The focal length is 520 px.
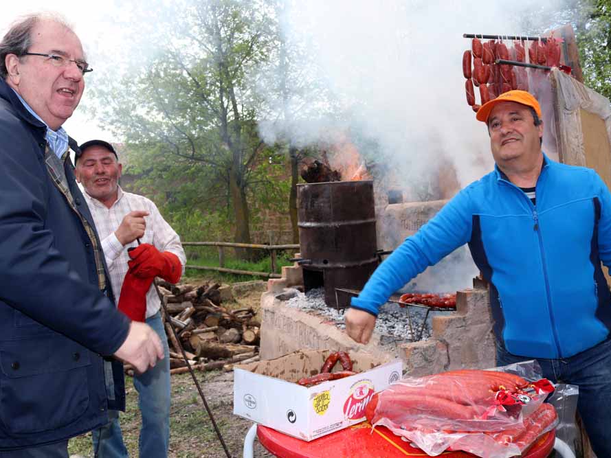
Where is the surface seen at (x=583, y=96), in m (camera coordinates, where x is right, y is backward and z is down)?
(2.15, -3.96, -1.02)

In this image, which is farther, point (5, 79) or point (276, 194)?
point (276, 194)

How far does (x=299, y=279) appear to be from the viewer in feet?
23.3

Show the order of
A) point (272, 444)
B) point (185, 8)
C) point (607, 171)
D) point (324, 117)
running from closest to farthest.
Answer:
point (272, 444) → point (607, 171) → point (324, 117) → point (185, 8)

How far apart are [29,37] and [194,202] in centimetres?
1559

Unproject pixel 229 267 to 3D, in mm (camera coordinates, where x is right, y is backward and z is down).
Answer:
(-2127, -14559, 1084)

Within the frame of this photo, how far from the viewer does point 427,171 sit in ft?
23.0

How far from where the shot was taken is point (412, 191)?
7124 mm

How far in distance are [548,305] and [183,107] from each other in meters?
14.6

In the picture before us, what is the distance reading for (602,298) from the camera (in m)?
2.24

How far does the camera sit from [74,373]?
66.5 inches

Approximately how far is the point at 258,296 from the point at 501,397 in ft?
29.6

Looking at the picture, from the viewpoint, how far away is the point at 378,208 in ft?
22.7

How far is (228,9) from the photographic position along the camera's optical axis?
14.8m

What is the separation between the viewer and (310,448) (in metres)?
1.71

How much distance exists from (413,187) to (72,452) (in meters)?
5.05

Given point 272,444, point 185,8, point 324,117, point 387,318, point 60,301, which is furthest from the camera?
point 185,8

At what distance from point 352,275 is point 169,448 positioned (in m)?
2.54

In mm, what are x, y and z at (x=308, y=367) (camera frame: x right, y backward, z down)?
(17, -2457, 661)

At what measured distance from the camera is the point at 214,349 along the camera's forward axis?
6.85 metres

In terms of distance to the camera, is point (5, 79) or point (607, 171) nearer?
point (5, 79)

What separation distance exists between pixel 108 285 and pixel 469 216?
166 centimetres

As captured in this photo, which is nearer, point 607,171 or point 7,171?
point 7,171
